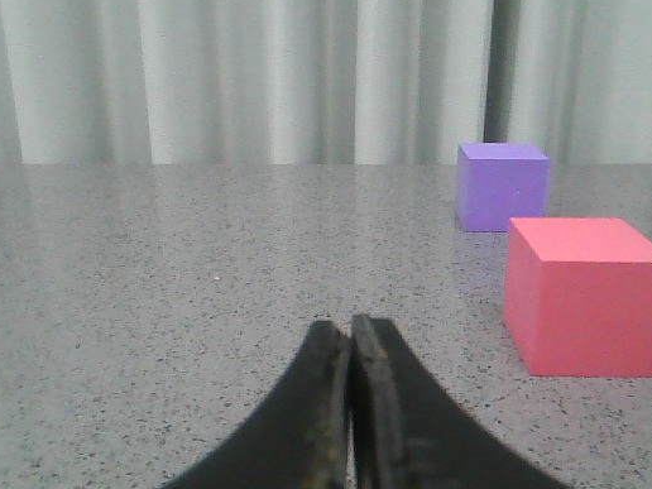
**how much farther is point column 495, row 34 compared to point column 96, row 225
Tell me briefly.**
6.6 in.

**If I drew a straight line from point column 51, row 106 to point column 393, row 63, how long would it be? Tell me briefly.**
Best guess: 14.9 in.

**Verify: point column 410, row 415 has smaller depth from the camera than point column 353, row 113.**
yes

**Report the depth value at point column 393, row 63. Tell me briefly.**
Maybe 26.6 in.

**How far back from the lens is point column 407, row 102? Answer in a sentence.**
That's 27.7 in.

**please estimate depth for point column 51, row 106
Answer in a sentence.**
I'd say 27.2 in.

**How far does point column 96, row 225 sit from point column 353, row 113? Tell me briefly.**
roughly 12.8 in

